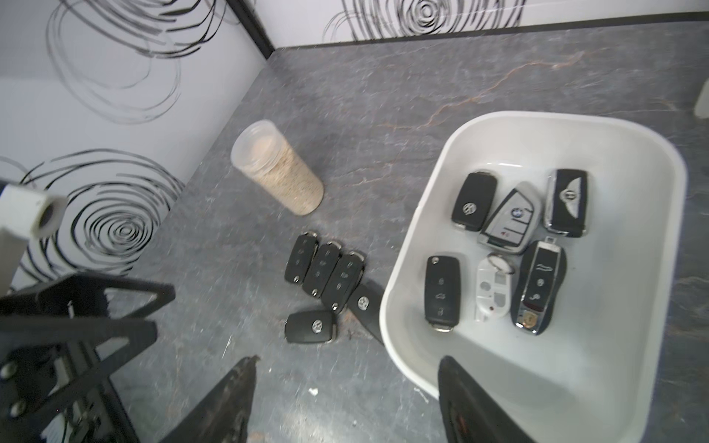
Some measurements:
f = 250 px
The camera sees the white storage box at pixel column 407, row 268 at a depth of 234 mm.
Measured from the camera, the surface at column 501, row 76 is 337 mm away.
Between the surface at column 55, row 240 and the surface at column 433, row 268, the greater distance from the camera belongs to the surface at column 55, row 240.
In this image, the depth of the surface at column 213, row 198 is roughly 489 mm.
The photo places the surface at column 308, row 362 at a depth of 290 mm.
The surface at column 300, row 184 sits 333 mm from the camera.
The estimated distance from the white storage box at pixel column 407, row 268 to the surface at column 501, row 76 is 291 mm.
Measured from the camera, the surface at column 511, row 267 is 235 mm away.
